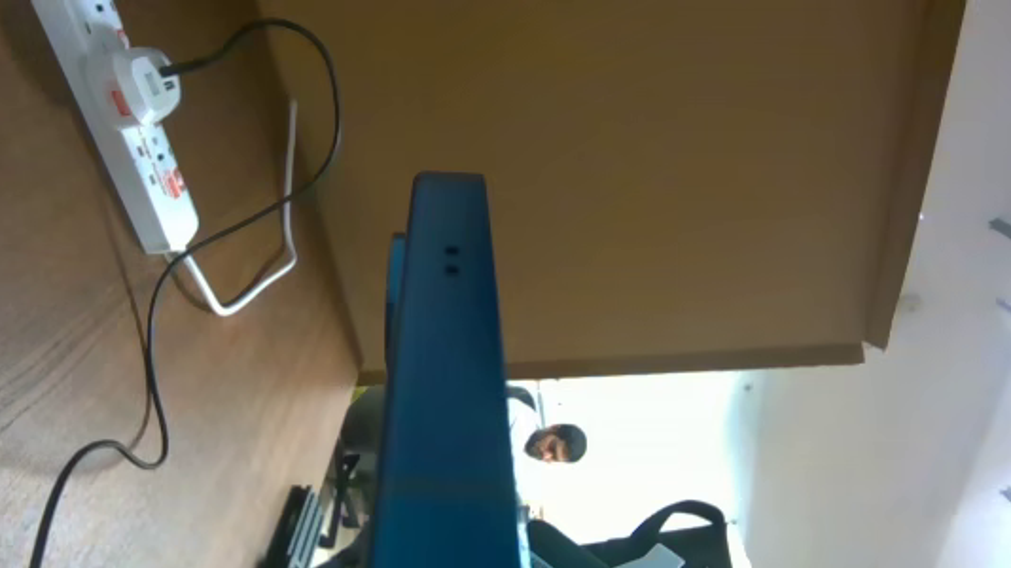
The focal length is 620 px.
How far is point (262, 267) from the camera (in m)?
0.714
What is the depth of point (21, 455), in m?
0.369
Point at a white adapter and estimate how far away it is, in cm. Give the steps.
Pixel: (125, 95)
Edges: (92, 132), (178, 93)
Size in the image = sqrt((178 - 92)^2 + (132 - 93)^2) = 94 px
Actual size: about 6.9 cm
Distance from the camera = focal length * actual size / size in the image = 620 * 6.9 / 94 = 45.5 cm
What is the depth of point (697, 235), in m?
0.849
